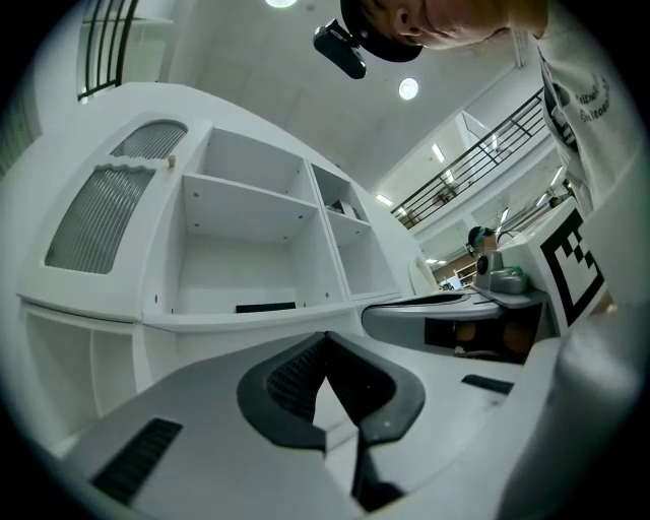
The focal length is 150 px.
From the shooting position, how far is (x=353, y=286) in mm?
683

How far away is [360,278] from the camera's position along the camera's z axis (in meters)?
0.66

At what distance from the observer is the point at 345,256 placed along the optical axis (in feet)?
2.38
